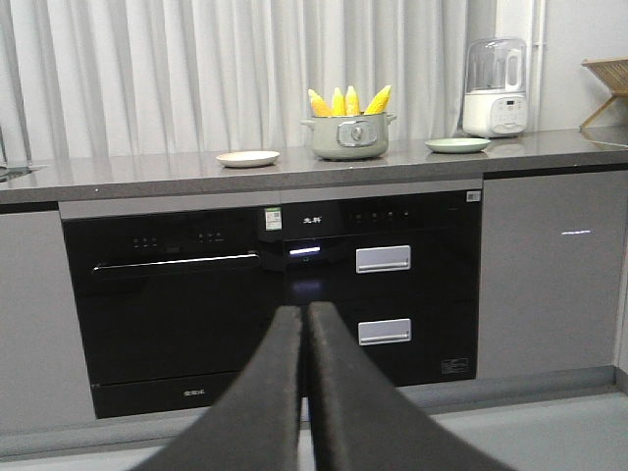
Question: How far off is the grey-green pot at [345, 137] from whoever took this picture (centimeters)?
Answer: The grey-green pot at [345, 137] sits about 141 cm away.

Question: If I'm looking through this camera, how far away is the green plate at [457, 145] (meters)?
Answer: 1.46 m or so.

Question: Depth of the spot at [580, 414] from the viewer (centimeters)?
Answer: I'd say 158 cm.

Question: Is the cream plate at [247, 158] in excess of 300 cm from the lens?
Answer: No

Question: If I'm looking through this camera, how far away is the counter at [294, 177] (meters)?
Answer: Estimated at 1.32 m.

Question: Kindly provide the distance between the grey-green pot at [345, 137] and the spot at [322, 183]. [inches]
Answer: Roughly 7 in.

